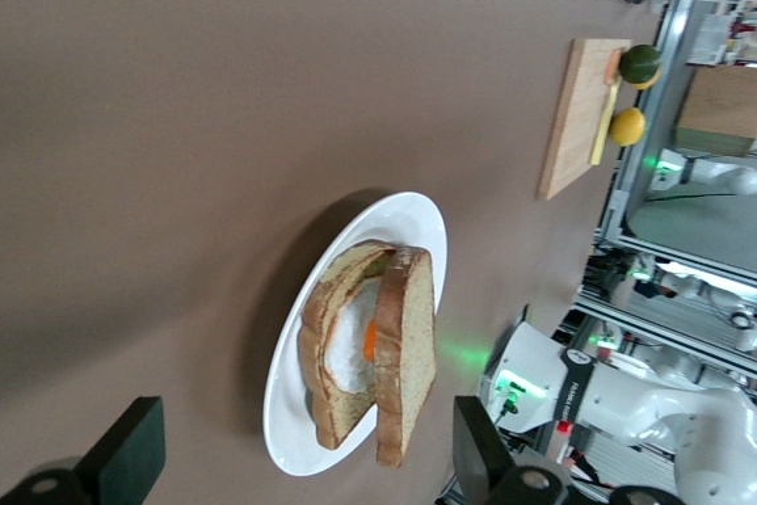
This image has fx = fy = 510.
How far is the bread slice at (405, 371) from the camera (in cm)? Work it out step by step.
Real span: about 14.5 cm
Edge pixels: (405, 247), (405, 449)
Span in the image = 449 - 247 = 202 px
Distance from the camera = focal length * real span / span in the image = 510 * 14.5 / 202 = 36.6 cm
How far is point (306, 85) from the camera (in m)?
0.288
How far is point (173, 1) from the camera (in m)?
0.208
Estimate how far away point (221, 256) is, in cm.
27.5
